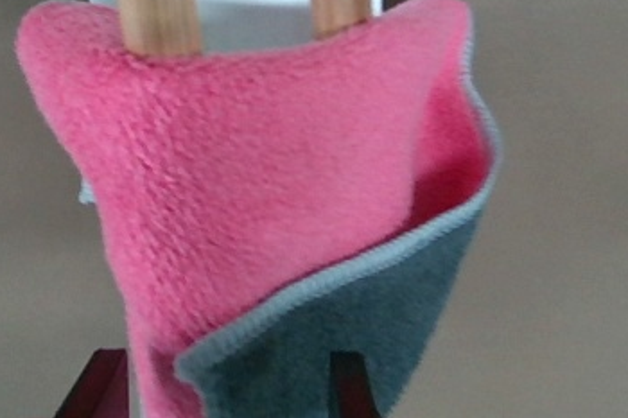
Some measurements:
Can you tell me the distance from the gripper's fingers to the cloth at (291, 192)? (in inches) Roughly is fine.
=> 2 inches
